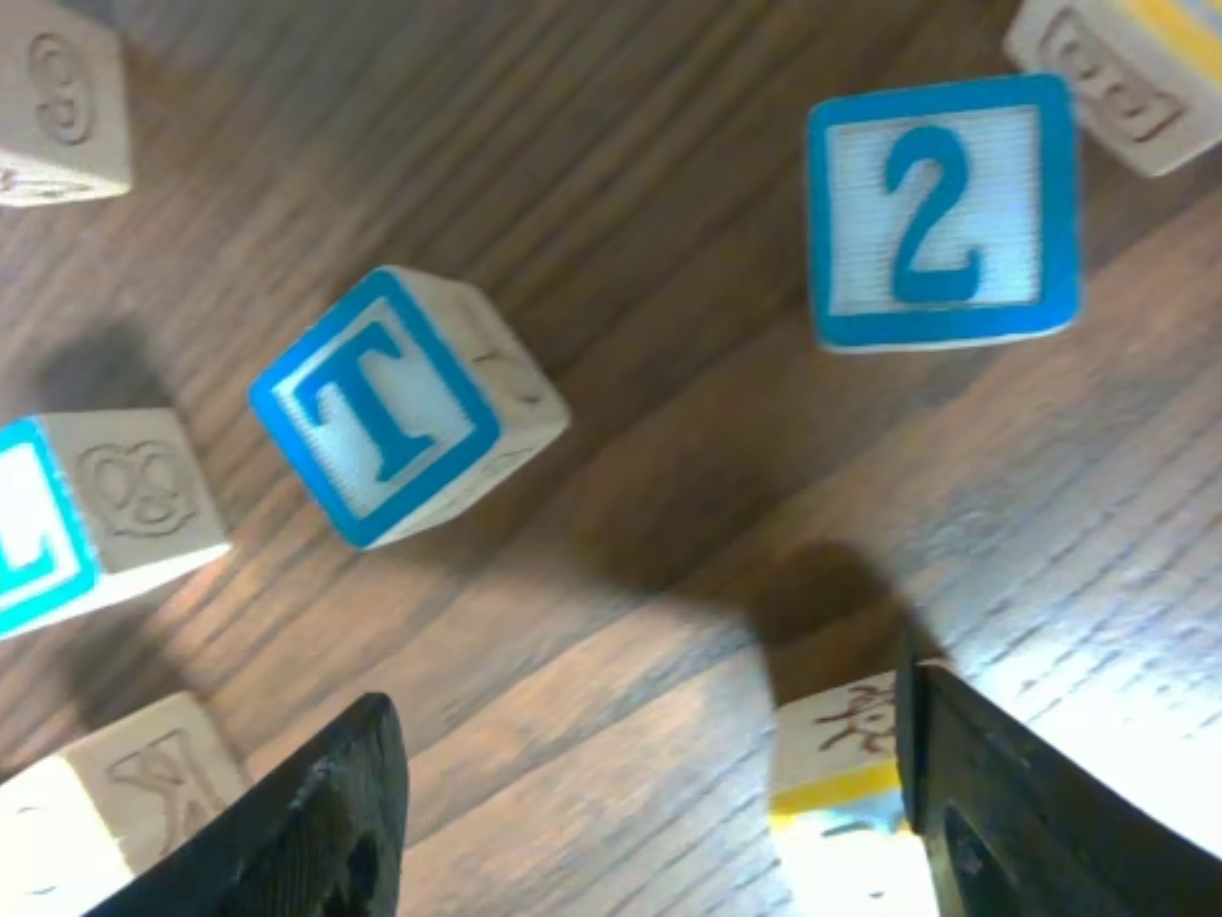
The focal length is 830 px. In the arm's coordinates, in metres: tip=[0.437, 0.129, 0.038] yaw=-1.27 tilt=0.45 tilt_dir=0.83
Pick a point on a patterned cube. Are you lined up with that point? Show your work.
Patterned cube: at (940, 161)
Spot straight below the gripper: (702, 651)
Gap right in the image ≈ 0.033 m
Gap up in the image ≈ 0.069 m
Image right, in the arm's axes = (cos(yaw), sin(yaw)) = (cos(-1.27), sin(-1.27)) = (0.296, -0.955)
Image up, in the arm's axes = (-sin(yaw), cos(yaw)) = (0.955, 0.296)
Move = gap right × image right + gap up × image up = 0.033 × (0.296, -0.955) + 0.069 × (0.955, 0.296) = (0.076, -0.011) m
New position = tip + move = (0.437, 0.129) + (0.076, -0.011) = (0.513, 0.118) m
Distance to move = √(0.076² + (-0.011)²) = 0.077 m
Lined up (within 0.02 m)? 0.077 ≥ 0.02, so no
